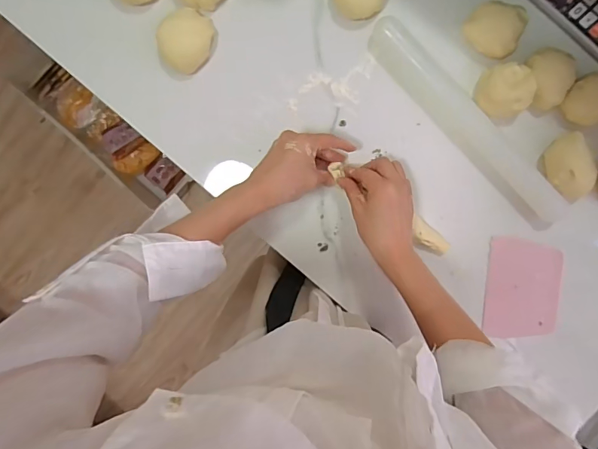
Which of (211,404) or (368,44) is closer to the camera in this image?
(211,404)

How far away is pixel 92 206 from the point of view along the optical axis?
56.01 inches

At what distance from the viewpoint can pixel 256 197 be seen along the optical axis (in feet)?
1.449

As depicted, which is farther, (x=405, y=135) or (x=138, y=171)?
(x=138, y=171)

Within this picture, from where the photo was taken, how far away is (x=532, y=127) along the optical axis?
0.506 meters

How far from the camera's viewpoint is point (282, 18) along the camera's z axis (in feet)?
1.687

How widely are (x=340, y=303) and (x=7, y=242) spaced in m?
1.375

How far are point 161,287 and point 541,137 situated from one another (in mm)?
470

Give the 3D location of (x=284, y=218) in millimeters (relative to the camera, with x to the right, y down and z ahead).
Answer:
(-18, -10, 553)

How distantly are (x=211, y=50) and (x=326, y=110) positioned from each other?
0.531ft

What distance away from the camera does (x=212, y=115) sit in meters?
0.541

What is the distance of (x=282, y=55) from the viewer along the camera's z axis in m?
0.521

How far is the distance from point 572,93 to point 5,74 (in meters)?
1.649

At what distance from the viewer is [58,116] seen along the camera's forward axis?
52.03 inches

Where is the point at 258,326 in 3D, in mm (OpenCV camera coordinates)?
(-42, 108, 468)

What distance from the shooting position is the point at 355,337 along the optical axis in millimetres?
348

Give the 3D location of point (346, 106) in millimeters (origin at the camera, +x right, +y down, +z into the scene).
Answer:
(60, -149, 523)

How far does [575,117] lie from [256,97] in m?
0.391

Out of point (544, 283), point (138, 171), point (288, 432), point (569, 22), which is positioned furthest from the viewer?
point (138, 171)

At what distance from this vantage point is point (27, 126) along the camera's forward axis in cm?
141.7

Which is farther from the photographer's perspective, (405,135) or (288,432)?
(405,135)

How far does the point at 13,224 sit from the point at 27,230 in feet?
0.145

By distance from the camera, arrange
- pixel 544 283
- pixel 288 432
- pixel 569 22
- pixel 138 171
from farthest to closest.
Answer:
pixel 138 171
pixel 544 283
pixel 569 22
pixel 288 432
